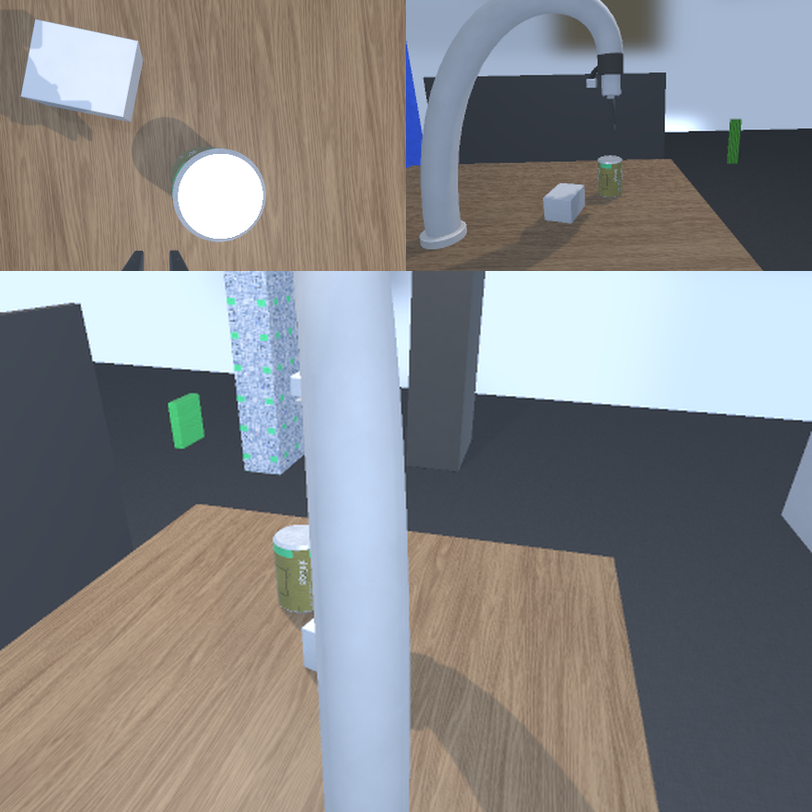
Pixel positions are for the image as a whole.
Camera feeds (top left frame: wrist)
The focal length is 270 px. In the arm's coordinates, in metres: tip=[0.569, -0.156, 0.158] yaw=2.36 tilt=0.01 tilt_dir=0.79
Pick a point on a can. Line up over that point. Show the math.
Can: pixel (216, 192)
Where the gripper would land: (161, 188)
Offset right in the image ≈ 0.044 m
Offset up in the image ≈ 0.015 m
Image right, in the arm's axes = (cos(yaw), sin(yaw)) = (cos(2.36), sin(2.36)) = (-0.710, 0.704)
Image up, in the arm's axes = (-sin(yaw), cos(yaw)) = (-0.704, -0.710)
Move = offset right * image right + offset up * image up = 0.044 * (-0.710, 0.704) + 0.015 * (-0.704, -0.710) = (-0.042, 0.020) m
Goal = tip + move = (0.569, -0.156) + (-0.042, 0.020) = (0.527, -0.136) m
Length of the move = sqrt((-0.042)^2 + 0.020^2) = 0.047 m
Lined up before the move (within 0.02 m)? 0.047 >= 0.02, so no
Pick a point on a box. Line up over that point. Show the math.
Box: pixel (83, 70)
Where the gripper would land: (161, 188)
Offset right in the image ≈ -0.072 m
Offset up in the image ≈ 0.121 m
Image right, in the arm's axes = (cos(yaw), sin(yaw)) = (cos(2.36), sin(2.36)) = (-0.710, 0.704)
Image up, in the arm's axes = (-sin(yaw), cos(yaw)) = (-0.704, -0.710)
Move = offset right * image right + offset up * image up = -0.072 * (-0.710, 0.704) + 0.121 * (-0.704, -0.710) = (-0.034, -0.137) m
Goal = tip + move = (0.569, -0.156) + (-0.034, -0.137) = (0.535, -0.293) m
Length of the move = sqrt((-0.034)^2 + (-0.137)^2) = 0.141 m
Lined up before the move (within 0.02 m)? 0.141 >= 0.02, so no
